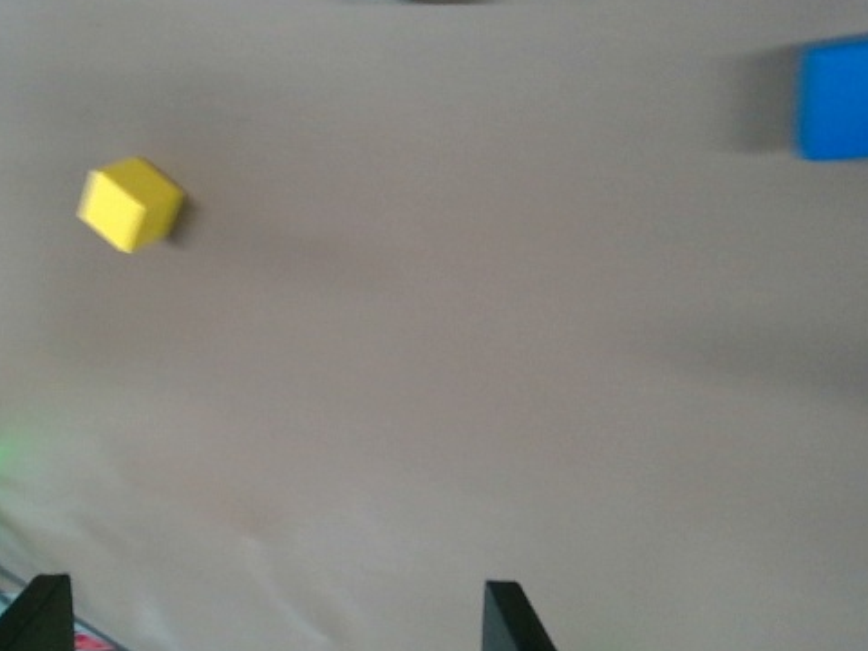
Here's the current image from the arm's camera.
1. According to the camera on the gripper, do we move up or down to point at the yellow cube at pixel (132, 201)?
up
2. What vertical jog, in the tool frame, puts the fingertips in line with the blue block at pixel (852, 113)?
up by 14.3 cm
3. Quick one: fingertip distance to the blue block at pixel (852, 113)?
about 32.3 cm
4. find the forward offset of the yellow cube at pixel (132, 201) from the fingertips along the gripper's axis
about 38.5 cm
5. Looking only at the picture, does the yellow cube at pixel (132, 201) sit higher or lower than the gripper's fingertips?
higher
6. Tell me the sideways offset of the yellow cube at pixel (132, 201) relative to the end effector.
left by 13.7 cm
